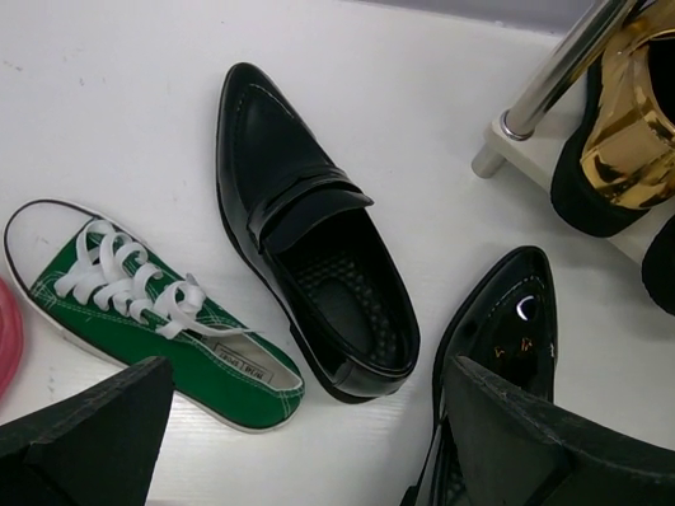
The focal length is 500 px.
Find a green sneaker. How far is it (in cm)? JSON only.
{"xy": [84, 272], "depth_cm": 34.8}
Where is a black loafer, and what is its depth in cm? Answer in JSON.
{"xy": [295, 219], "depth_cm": 34.7}
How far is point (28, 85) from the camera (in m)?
0.43
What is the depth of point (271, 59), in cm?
47.4
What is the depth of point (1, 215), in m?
0.40
